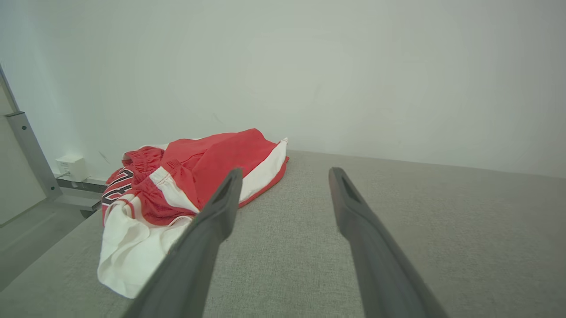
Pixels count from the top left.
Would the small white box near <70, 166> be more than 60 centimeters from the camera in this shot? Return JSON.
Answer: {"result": true}
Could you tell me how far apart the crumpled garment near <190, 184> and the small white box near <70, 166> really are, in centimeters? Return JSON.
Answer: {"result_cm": 87.6}
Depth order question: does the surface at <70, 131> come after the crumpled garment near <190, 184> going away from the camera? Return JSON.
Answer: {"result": true}
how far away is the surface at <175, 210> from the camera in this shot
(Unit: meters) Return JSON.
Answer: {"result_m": 0.269}
